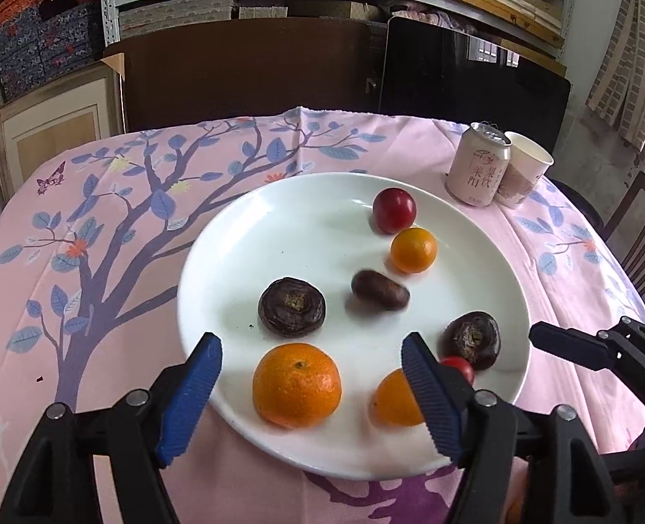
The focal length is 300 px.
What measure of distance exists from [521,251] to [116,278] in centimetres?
40.3

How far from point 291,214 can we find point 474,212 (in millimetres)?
216

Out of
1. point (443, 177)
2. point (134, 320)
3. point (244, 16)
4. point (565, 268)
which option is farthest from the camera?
point (244, 16)

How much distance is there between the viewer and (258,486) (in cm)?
13.3

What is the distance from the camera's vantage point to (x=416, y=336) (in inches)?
4.38

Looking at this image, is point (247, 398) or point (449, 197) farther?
point (449, 197)

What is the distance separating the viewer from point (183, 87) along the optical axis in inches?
30.93

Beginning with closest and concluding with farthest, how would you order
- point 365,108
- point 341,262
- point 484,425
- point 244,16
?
point 484,425 < point 341,262 < point 244,16 < point 365,108

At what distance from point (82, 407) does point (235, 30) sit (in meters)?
0.998

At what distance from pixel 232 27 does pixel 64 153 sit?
0.661 m

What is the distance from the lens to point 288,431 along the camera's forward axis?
142 millimetres

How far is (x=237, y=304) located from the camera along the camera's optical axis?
0.206 metres

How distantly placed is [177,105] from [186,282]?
35.91 inches

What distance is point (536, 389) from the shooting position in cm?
18.2

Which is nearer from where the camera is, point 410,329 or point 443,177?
point 410,329

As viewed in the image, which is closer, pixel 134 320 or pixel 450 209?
pixel 134 320

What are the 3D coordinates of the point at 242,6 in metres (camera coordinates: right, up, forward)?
(-0.254, 0.840, 0.707)

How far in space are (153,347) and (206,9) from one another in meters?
1.027

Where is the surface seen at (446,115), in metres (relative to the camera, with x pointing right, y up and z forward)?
(0.452, 0.526, 0.942)

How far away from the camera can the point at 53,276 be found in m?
0.203

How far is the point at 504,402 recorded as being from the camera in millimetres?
69

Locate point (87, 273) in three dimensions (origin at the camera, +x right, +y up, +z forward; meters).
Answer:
(-0.210, -0.011, 0.213)

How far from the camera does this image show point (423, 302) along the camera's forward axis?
22.7 centimetres
